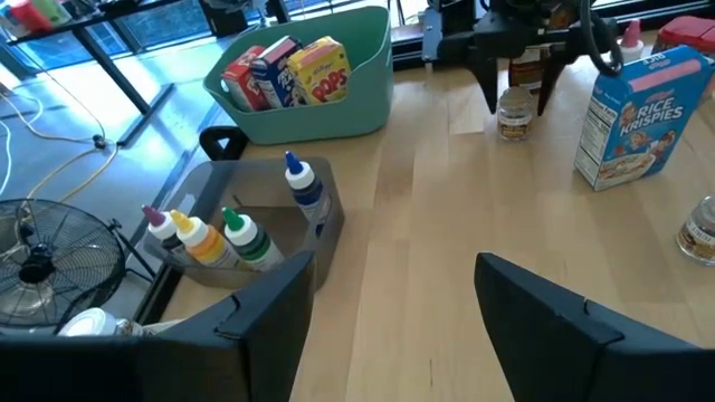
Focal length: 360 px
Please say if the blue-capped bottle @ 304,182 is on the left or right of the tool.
Left
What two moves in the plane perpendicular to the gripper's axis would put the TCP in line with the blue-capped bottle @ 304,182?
Left: 7.0 centimeters, then down: 5.2 centimeters
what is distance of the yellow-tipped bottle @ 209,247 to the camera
Approx. 37.4 centimeters
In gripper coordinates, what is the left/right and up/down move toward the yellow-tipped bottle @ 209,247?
Left: 16.8 centimeters, then down: 11.4 centimeters
